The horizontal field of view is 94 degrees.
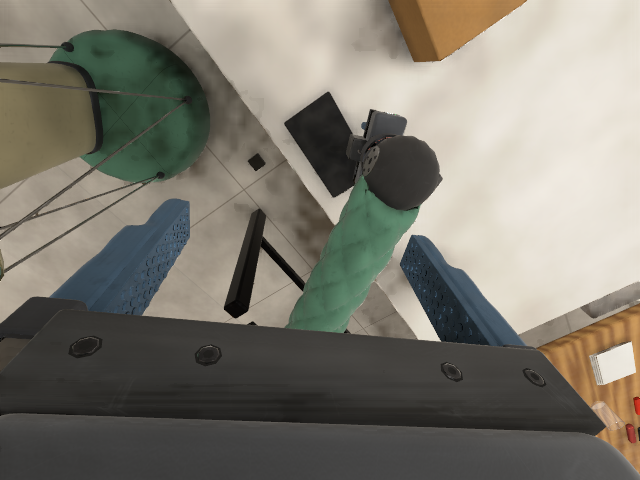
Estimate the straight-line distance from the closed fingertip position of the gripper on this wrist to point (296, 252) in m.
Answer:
1.507

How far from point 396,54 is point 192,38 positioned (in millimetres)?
988

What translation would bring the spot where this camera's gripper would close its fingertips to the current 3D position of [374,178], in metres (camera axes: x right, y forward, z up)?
(0.070, 0.183, 0.067)

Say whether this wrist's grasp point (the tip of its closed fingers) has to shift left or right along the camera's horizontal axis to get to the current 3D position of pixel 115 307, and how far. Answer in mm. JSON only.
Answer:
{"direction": "left", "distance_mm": 48}

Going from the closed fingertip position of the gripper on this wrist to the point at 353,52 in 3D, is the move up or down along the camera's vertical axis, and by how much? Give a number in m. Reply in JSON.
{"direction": "up", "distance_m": 0.317}

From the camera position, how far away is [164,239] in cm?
11.2

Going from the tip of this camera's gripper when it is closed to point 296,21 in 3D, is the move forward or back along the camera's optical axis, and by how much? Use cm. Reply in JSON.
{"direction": "forward", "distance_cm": 32.6}

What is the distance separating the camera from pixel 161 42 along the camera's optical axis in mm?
1135

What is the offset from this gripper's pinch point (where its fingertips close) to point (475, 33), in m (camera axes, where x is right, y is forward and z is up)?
(0.224, 0.260, 0.284)

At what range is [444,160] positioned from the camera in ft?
2.011

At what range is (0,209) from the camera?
1.410 m

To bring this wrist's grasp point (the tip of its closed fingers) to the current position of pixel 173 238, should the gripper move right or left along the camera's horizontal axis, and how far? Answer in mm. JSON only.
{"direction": "left", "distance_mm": 52}

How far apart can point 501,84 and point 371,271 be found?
0.455 metres

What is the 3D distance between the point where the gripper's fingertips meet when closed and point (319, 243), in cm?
148.2

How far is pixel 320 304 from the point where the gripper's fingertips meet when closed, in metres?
0.276

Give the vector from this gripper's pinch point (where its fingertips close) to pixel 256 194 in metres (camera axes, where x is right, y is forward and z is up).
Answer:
(-0.305, 1.315, 0.222)

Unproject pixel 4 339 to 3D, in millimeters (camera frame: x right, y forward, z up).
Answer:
(-65, 61, -20)

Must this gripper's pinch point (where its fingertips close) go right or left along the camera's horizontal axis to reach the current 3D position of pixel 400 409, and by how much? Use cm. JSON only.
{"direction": "right", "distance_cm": 2.3}

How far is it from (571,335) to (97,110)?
1854 millimetres

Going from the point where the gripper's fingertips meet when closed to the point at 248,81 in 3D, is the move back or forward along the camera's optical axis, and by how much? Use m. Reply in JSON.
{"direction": "forward", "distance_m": 0.363}
